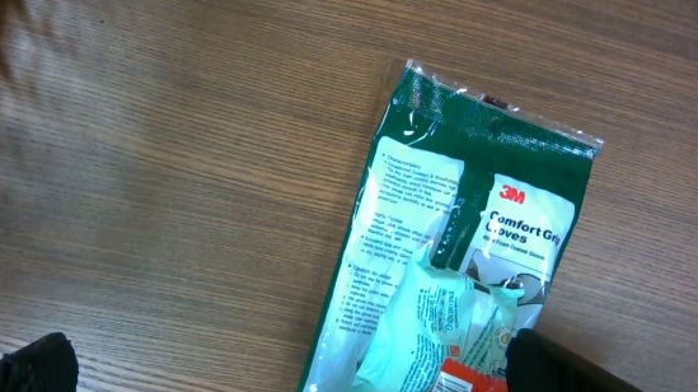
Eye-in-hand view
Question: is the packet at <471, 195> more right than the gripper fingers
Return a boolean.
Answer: true

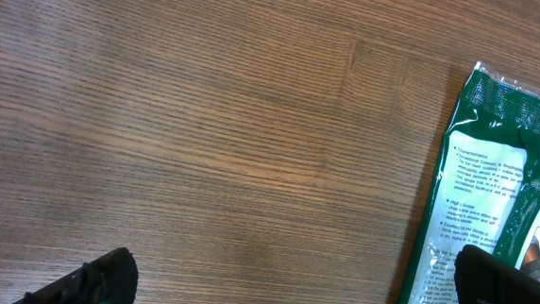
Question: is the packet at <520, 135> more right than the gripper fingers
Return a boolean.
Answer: true

